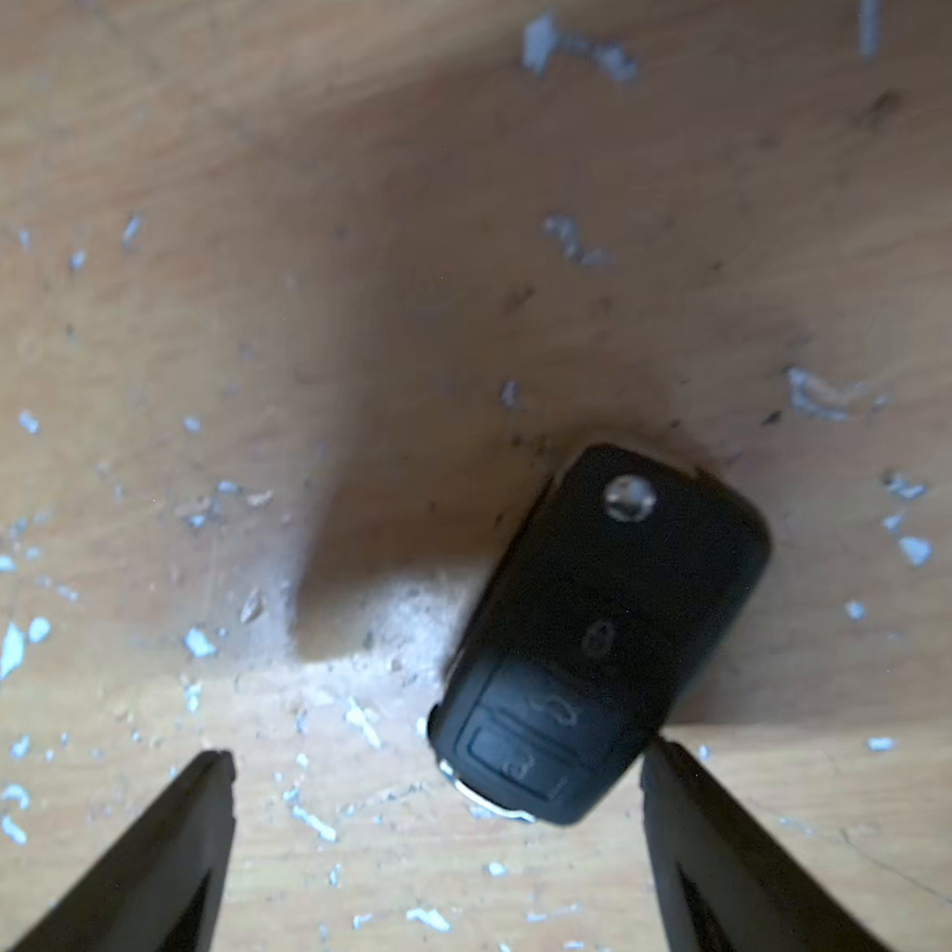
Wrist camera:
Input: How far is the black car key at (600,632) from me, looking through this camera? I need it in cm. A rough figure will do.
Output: 8
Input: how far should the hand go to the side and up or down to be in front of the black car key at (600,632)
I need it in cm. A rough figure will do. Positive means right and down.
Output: (3, -3)
